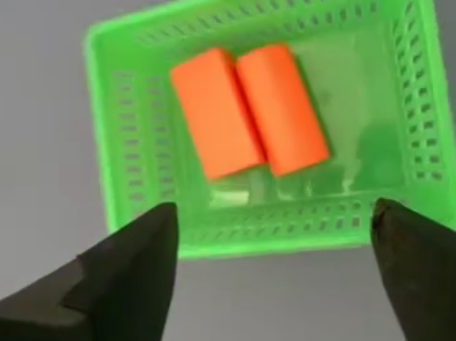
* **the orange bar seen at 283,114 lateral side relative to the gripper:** right
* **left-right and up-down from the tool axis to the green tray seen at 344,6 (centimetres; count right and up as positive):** (3.9, 5.0)
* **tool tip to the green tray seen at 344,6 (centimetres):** 12.9
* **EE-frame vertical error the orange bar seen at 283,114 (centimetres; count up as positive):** 0.2
